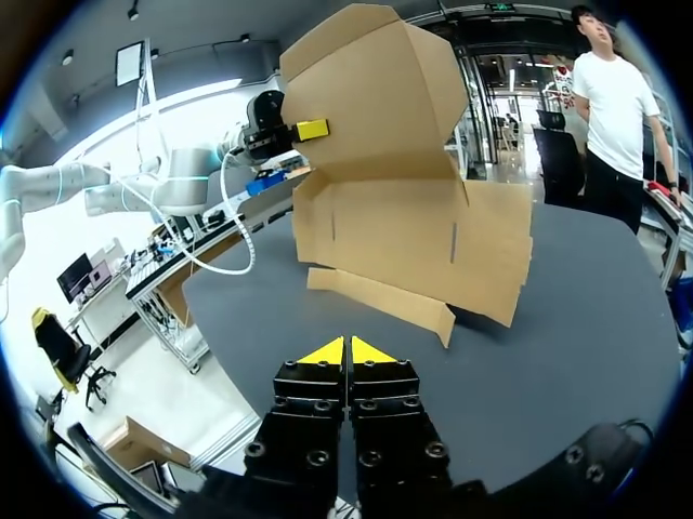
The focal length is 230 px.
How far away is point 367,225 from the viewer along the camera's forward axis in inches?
11.90

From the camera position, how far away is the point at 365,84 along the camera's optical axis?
184 mm

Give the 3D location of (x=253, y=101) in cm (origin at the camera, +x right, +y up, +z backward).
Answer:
(-14.6, 24.6, -26.8)

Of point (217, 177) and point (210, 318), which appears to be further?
point (217, 177)

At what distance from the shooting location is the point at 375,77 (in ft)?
0.562

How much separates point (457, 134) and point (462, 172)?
1.478ft

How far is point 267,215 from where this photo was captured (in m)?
2.013

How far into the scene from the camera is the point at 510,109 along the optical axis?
3.550 m

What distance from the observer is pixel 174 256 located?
1062mm

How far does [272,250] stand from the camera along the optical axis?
0.608 m

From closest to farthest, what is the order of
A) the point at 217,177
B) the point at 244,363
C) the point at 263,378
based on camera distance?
the point at 263,378 → the point at 244,363 → the point at 217,177

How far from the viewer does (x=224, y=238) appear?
53.67 inches

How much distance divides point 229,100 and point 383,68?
3.815 meters

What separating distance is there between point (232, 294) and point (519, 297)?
52.8cm

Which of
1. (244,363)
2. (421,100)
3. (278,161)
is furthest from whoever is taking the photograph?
(278,161)

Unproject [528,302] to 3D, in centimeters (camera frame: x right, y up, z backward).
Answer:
(23.7, -5.6, -22.7)

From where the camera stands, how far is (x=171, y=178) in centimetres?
35.2

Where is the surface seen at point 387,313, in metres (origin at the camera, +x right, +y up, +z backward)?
(0.052, -0.072, -0.298)

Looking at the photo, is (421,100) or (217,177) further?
(217,177)

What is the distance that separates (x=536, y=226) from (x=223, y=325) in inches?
25.90

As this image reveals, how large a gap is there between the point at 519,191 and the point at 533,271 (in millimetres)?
193

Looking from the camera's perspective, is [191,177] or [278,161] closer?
[191,177]

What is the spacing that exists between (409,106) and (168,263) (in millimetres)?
1414
